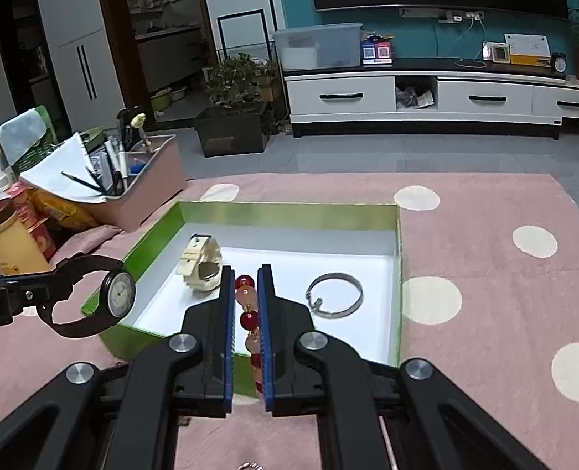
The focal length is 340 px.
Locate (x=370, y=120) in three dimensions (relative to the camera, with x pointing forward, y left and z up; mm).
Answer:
(1760, -453, 614)

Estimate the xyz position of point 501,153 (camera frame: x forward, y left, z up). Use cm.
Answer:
(149.1, -111.6, 37.2)

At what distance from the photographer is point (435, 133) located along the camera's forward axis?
1.75 m

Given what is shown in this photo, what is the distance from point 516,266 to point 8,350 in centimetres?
63.3

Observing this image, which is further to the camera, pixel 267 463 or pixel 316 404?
pixel 267 463

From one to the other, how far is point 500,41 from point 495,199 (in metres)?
1.82

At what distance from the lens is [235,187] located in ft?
1.91

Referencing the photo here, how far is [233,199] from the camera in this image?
1.819 ft

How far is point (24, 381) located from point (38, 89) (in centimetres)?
414.8

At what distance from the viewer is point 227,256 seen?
1.433 ft

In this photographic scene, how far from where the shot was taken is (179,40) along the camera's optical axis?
311.6 cm

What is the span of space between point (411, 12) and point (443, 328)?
77.41 inches

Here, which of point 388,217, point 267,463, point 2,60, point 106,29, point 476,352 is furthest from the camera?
point 2,60

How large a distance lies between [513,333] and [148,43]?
134.07 inches

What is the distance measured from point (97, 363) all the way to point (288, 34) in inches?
67.82

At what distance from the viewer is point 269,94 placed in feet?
6.26

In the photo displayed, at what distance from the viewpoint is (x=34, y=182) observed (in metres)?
0.39

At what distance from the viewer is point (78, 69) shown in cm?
226.4

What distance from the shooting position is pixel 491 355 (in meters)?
0.27

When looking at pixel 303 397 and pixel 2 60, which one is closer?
pixel 303 397

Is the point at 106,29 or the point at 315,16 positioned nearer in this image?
the point at 315,16

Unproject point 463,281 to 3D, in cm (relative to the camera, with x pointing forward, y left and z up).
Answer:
(34.8, -19.6, -5.7)

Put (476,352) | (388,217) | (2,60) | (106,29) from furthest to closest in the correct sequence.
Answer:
(2,60), (106,29), (388,217), (476,352)
